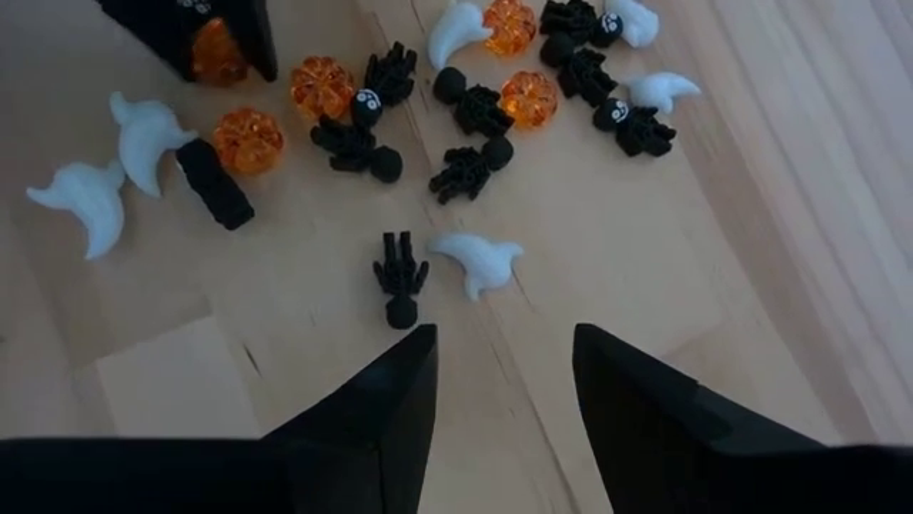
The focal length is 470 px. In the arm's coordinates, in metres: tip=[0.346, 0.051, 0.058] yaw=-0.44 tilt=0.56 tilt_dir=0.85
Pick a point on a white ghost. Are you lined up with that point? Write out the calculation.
White ghost: pixel (478, 263)
Going straight down, the gripper lands at: (456, 339)
Error right in the picture ≈ 0.007 m
Error up in the picture ≈ 0.028 m
Picture right, in the arm's axes = (cos(yaw), sin(yaw)) = (cos(-0.44), sin(-0.44)) = (0.905, -0.426)
Picture up, in the arm's axes = (-sin(yaw), cos(yaw)) = (0.426, 0.905)
Move = error right · picture right + error up · picture up = 0.007 · (0.905, -0.426) + 0.028 · (0.426, 0.905) = (0.018, 0.022) m
Goal = tip + move = (0.346, 0.051) + (0.018, 0.022) = (0.364, 0.073) m
Distance to move = √(0.018² + 0.022²) = 0.028 m
Lined up (within 0.02 m)? 0.028 ≥ 0.02, so no
